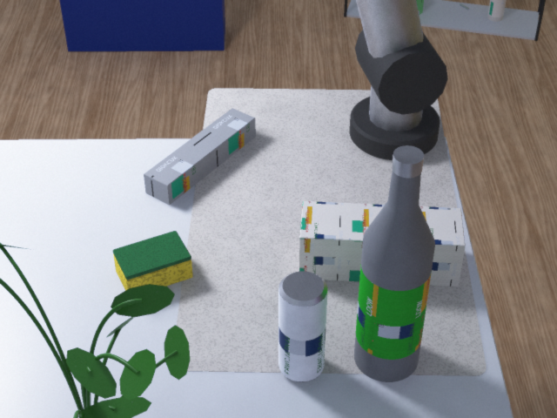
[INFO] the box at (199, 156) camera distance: 137cm
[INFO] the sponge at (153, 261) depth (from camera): 121cm
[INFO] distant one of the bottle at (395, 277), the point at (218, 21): the point at (218, 21)
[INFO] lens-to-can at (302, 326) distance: 104cm
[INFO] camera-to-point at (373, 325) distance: 106cm
